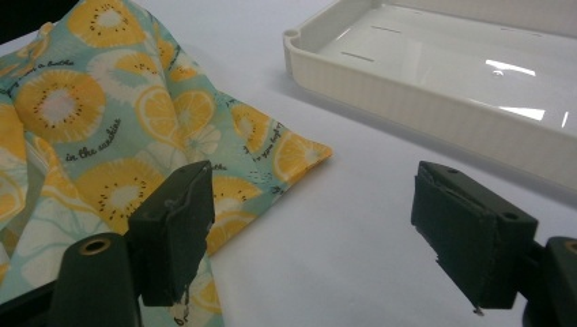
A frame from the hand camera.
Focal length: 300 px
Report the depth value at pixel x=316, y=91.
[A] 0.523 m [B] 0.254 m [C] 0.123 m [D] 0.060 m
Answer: [B] 0.254 m
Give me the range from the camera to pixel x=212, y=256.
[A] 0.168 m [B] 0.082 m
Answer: [A] 0.168 m
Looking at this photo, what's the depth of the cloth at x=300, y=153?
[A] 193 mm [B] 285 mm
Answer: [A] 193 mm
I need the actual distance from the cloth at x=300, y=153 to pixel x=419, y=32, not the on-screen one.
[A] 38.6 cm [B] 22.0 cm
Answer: [B] 22.0 cm
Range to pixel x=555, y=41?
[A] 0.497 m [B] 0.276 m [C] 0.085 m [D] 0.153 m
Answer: [B] 0.276 m
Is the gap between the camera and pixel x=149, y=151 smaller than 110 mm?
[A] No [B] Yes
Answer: [A] No
